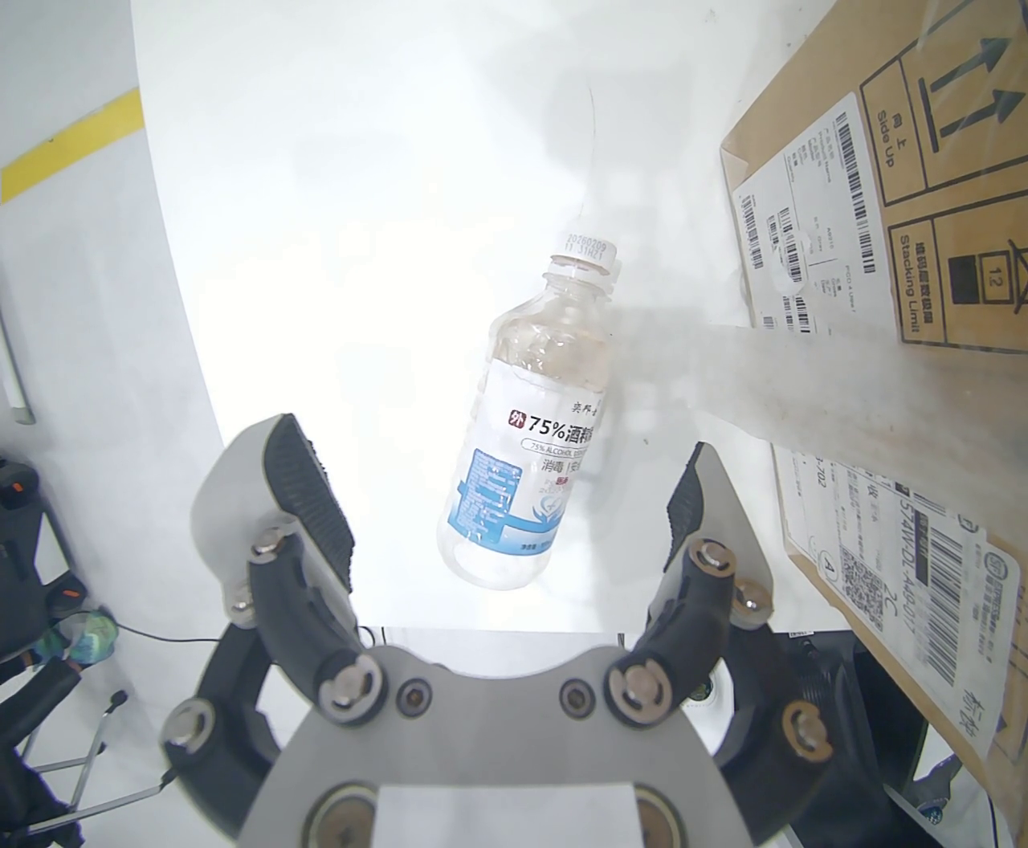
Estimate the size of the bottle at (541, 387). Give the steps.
Actual span ≈ 17.4 cm
Edge pixels: (489, 589), (581, 237)
Span in pixels = sqrt((581 - 489)^2 + (589 - 237)^2) = 364 px
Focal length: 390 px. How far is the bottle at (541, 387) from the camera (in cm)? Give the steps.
Distance from the camera = focal length * actual span / span in pixels = 390 * 17.4 / 364 = 18.6 cm
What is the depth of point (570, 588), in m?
0.265
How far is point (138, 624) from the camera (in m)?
1.287
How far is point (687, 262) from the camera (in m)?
0.201
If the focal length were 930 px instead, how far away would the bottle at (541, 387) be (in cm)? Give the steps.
Distance from the camera = focal length * actual span / span in pixels = 930 * 17.4 / 364 = 44.5 cm
